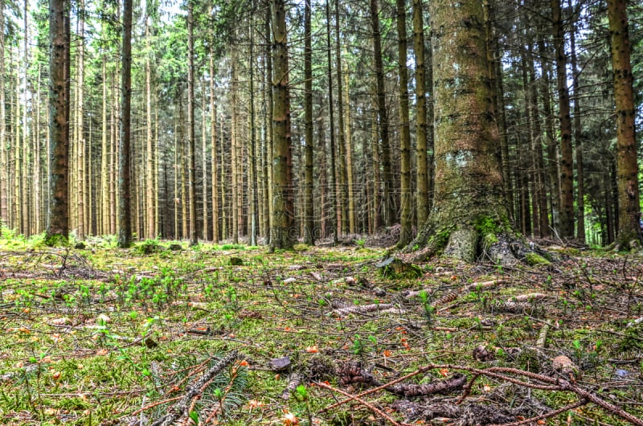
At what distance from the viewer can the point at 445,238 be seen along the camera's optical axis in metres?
5.00

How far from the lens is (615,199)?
18.9m

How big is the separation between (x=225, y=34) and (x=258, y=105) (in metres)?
9.64

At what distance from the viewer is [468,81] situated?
5.23 metres

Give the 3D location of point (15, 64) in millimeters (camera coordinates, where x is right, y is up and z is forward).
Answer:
(-19934, 9666, 23297)

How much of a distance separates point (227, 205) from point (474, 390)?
29796 millimetres

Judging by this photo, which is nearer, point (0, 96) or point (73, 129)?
point (0, 96)

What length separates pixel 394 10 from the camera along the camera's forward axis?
10.7 meters

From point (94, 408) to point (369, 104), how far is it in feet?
73.4

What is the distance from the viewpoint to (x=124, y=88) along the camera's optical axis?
33.7 feet

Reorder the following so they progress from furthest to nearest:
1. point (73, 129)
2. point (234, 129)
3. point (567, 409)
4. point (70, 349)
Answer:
1. point (73, 129)
2. point (234, 129)
3. point (70, 349)
4. point (567, 409)

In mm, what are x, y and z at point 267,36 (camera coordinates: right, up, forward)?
(-1820, 5919, 11992)

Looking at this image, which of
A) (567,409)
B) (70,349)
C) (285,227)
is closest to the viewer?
(567,409)

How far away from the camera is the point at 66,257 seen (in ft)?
17.5

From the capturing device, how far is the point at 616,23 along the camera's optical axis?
24.0ft

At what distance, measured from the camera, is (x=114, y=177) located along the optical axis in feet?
68.2

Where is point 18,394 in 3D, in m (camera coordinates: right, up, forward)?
(-1.41, -0.84, 1.66)

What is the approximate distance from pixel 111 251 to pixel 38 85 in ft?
71.9

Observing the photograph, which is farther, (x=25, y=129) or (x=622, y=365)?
(x=25, y=129)

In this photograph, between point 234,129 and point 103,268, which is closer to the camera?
point 103,268

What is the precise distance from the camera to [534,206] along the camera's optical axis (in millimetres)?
21188

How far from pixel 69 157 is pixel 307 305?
25.6 m

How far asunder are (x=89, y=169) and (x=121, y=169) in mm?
15068
